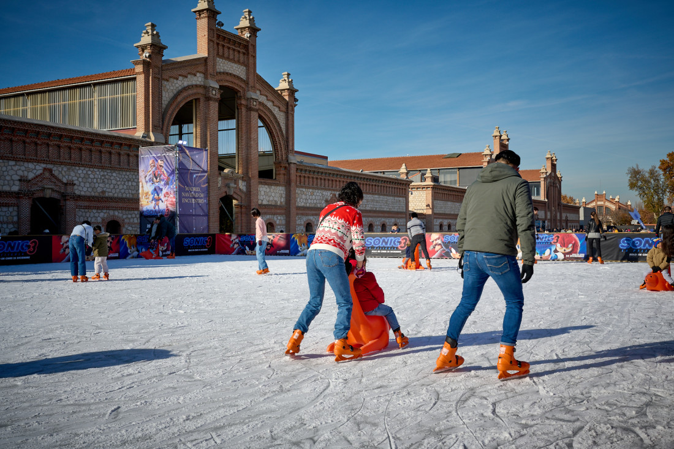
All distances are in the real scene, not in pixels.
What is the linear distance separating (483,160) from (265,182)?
33007mm

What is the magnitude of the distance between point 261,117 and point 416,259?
833 inches

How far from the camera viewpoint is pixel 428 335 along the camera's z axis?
5.89 m

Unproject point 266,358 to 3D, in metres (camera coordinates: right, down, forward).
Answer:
(-0.67, 1.27, 4.84)

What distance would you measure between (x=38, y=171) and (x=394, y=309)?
2028 cm

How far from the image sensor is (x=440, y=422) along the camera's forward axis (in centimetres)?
321

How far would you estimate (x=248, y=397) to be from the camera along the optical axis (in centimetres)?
371

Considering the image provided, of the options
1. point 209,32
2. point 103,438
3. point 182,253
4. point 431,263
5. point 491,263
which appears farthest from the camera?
point 209,32

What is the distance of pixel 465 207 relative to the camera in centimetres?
450

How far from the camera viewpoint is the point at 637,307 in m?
7.82

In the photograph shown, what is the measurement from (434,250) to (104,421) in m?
21.0

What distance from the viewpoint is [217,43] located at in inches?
1196

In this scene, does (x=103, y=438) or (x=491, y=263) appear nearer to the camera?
(x=103, y=438)

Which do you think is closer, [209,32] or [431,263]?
[431,263]

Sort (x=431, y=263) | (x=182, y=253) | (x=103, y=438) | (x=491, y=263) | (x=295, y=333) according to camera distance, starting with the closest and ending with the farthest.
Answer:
1. (x=103, y=438)
2. (x=491, y=263)
3. (x=295, y=333)
4. (x=431, y=263)
5. (x=182, y=253)

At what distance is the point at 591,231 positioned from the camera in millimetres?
18188

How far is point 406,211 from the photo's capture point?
46.1 meters

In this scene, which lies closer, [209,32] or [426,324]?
[426,324]

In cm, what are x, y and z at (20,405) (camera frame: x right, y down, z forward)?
(-218, 125, 353)

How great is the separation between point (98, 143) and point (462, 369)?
2398 centimetres

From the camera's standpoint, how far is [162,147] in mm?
24656

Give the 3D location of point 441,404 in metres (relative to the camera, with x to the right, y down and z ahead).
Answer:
(0.73, 1.25, 3.56)

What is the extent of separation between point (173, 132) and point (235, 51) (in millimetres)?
6803
